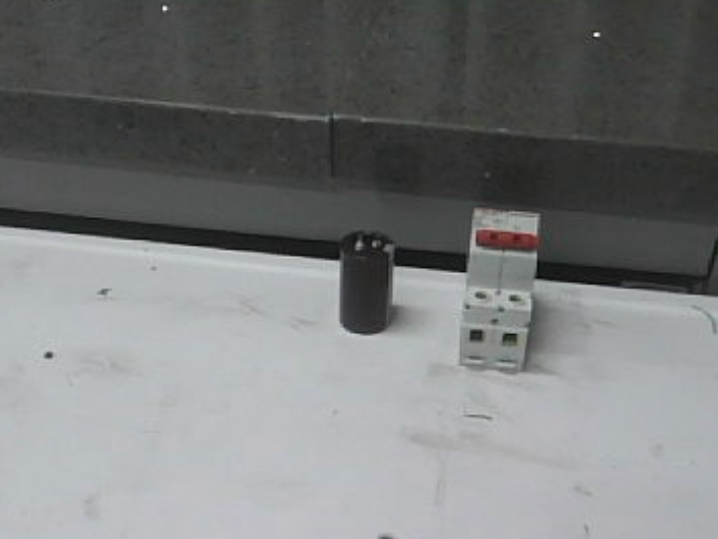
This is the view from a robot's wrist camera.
### What's the minimum gripper opening that fits around the black cylinder? No need to be exact.
28 mm

### What's the span of the black cylinder along its longest direction? No need to be exact.
56 mm

### From this photo, how wide is the breaker? No need to be exact.
34 mm

### What would a ruler say the breaker is, lengthwise? No need to be exact.
83 mm

